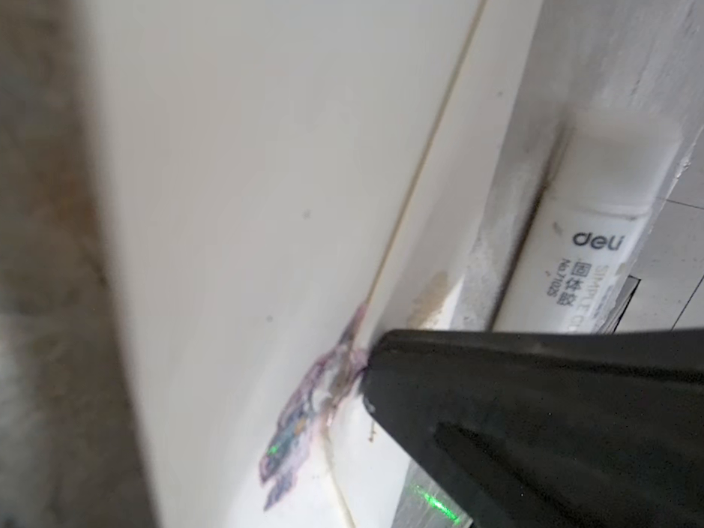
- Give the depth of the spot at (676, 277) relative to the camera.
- approx. 0.601 m
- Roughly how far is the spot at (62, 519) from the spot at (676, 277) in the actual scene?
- approx. 0.638 m
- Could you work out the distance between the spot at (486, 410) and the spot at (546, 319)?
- approx. 0.112 m
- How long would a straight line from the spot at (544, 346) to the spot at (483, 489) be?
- approx. 0.028 m
